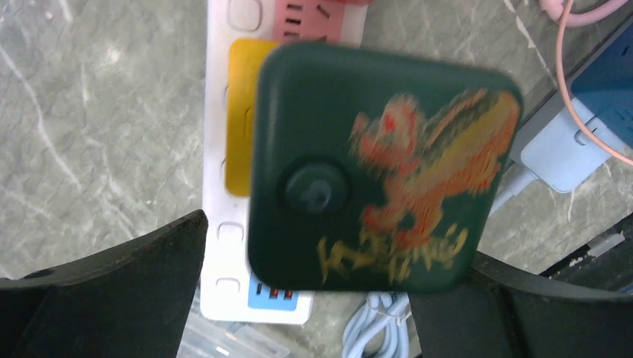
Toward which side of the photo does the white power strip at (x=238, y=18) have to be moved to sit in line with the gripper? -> Right.
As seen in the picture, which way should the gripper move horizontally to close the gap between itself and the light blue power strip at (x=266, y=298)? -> Left.
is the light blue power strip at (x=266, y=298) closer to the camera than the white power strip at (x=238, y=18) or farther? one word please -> Farther.
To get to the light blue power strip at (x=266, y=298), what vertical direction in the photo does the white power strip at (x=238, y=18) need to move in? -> Down.
